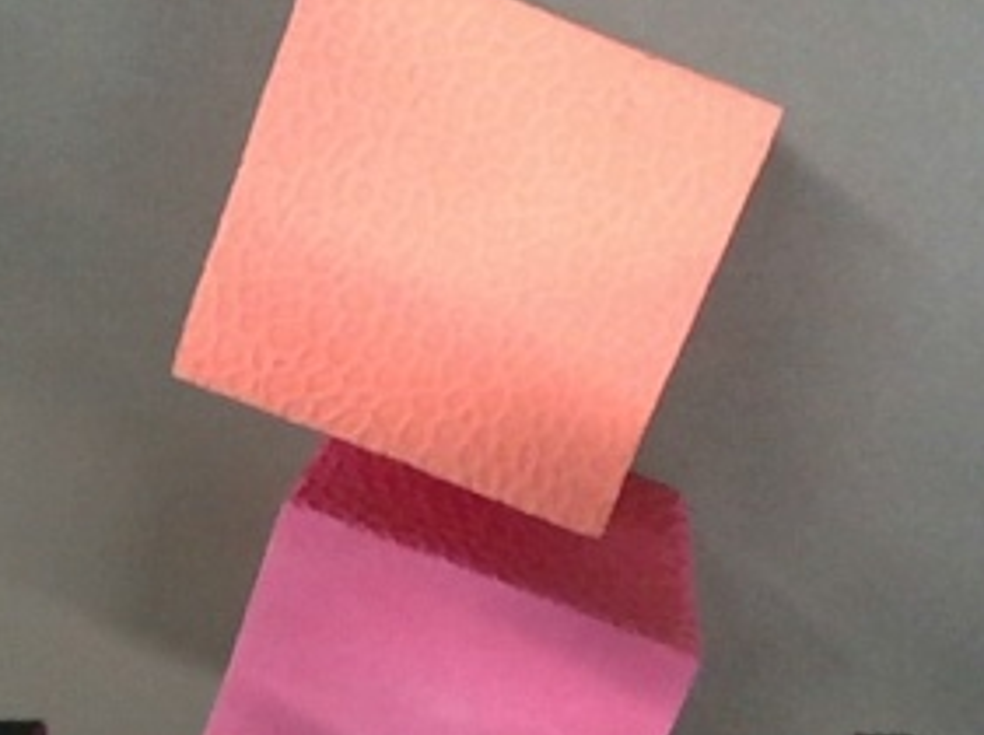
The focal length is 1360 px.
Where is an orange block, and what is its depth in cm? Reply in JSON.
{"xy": [481, 208], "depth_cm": 16.7}
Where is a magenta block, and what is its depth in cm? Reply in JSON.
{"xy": [460, 677], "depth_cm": 18.3}
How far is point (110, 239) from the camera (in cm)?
23.3
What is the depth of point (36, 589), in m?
0.247
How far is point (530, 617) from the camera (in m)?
0.181
